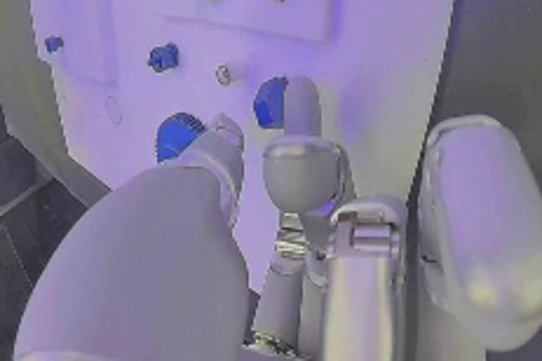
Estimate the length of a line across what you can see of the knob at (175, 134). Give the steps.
Actual size ≈ 3.5 cm
Opposite edges: (157, 153), (194, 116)
Size in pixels = √((194 - 157)² + (153 - 116)²) = 52 px
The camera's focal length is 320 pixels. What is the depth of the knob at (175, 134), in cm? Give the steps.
Distance = focal length × actual size / size in pixels = 320 × 3.5 / 52 = 21.5 cm
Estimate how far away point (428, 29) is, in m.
0.12
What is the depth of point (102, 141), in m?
0.30
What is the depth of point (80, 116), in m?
0.31
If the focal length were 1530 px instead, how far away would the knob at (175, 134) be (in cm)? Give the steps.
Distance = focal length × actual size / size in pixels = 1530 × 3.5 / 52 = 103.0 cm
